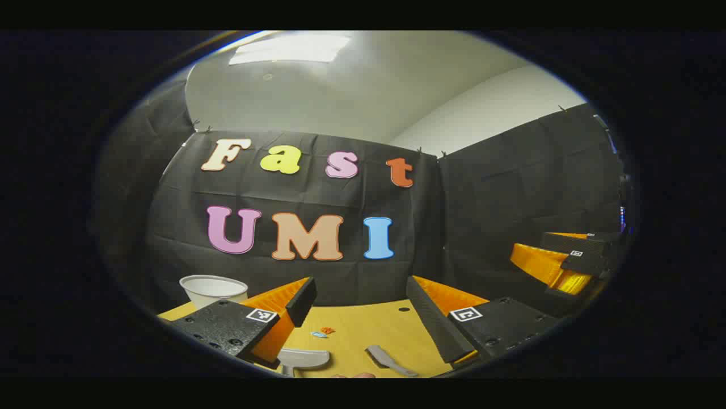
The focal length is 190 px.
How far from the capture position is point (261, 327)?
5.4 cm

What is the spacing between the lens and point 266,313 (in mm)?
68

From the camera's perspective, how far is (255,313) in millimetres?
65

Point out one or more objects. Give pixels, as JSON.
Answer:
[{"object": "wooden table", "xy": [363, 326]}, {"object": "white garbage bin", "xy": [213, 287]}, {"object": "grey dustpan", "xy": [304, 358]}, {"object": "grey broom", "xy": [388, 360]}]

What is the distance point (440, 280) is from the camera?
789mm

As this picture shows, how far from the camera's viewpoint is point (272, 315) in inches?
2.63

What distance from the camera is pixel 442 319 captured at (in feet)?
0.228

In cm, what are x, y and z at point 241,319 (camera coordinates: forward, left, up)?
(5.6, 6.0, -6.4)

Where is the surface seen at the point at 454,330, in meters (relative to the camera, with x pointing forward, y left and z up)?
(0.056, -0.043, -0.066)

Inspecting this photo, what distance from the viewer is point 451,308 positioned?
84 mm

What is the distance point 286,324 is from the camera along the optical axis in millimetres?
77
